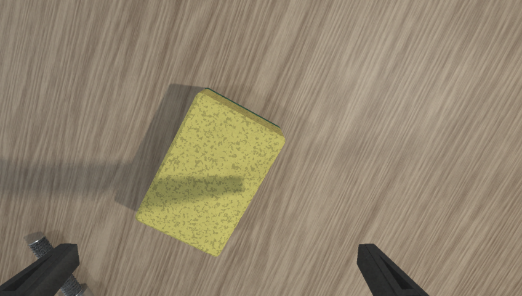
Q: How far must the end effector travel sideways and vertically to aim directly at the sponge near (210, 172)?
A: 1.2 centimetres to the left, then 0.4 centimetres up
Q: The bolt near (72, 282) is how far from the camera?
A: 24.7 centimetres
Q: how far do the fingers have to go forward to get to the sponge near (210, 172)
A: 8.1 centimetres
